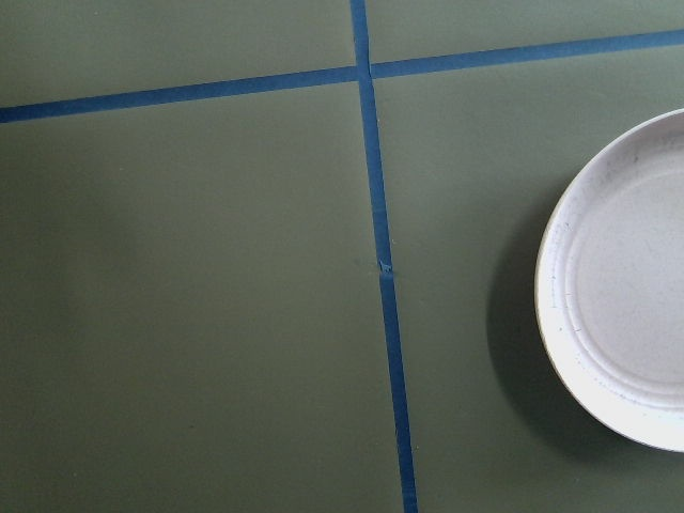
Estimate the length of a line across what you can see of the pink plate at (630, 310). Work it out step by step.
Actual size ≈ 18.7 cm
Opposite edges: (609, 144), (609, 428)
Size in pixels = 428 - 144 = 284 px
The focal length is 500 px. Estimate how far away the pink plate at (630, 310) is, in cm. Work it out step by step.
Depth = focal length · actual size / size in pixels = 500 · 18.7 / 284 = 32.9 cm
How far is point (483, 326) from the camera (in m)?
0.355
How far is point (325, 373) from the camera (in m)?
0.358
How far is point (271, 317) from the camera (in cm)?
35.4
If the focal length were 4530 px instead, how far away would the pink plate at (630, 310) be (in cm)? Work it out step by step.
Depth = focal length · actual size / size in pixels = 4530 · 18.7 / 284 = 298.3 cm
